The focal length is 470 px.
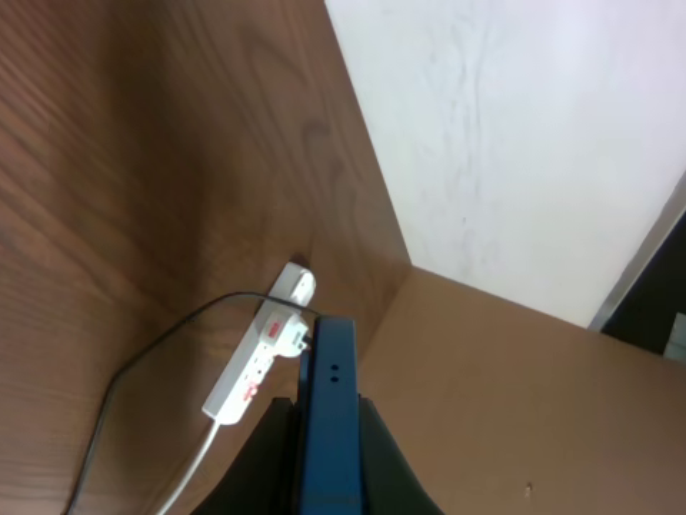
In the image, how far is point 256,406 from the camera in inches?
25.56

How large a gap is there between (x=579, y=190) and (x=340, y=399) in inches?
21.15

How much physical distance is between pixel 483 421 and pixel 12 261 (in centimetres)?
76.6

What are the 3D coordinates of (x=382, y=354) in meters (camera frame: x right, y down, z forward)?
(0.078, 0.193, 0.935)

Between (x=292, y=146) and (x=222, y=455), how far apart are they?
1.357 feet

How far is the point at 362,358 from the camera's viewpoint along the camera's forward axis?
3.089 feet

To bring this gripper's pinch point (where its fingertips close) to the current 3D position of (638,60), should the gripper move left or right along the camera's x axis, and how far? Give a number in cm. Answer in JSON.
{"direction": "right", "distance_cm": 23.2}

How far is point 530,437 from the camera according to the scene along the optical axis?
0.797 meters

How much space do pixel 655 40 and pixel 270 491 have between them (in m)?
0.415

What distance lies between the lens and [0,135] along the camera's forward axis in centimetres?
25.9

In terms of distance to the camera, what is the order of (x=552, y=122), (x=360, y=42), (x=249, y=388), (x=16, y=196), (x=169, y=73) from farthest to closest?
1. (x=249, y=388)
2. (x=360, y=42)
3. (x=552, y=122)
4. (x=169, y=73)
5. (x=16, y=196)

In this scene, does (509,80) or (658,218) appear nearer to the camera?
(509,80)

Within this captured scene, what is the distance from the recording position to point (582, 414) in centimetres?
79.1

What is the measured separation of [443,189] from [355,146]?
0.148 meters

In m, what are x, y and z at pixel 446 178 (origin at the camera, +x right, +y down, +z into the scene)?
(0.142, -0.110, 0.647)

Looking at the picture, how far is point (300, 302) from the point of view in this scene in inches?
22.89

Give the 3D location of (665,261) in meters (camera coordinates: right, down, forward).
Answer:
(0.463, 0.005, 0.678)

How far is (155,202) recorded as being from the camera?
1.222 ft

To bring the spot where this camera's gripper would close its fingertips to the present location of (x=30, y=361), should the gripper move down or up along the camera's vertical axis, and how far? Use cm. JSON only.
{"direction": "down", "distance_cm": 4.1}

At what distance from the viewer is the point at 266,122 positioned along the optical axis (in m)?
0.454

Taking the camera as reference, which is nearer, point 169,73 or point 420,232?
point 169,73

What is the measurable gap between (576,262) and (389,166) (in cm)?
30.1

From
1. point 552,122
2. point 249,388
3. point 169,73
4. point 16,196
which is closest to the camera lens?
point 16,196

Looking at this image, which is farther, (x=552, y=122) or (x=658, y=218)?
(x=658, y=218)

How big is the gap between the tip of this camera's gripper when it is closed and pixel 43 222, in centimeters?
28.6

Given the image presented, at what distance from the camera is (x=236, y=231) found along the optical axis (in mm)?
474

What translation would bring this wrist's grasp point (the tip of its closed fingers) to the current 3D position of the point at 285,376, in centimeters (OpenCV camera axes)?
(-8.3, 14.5, 59.8)
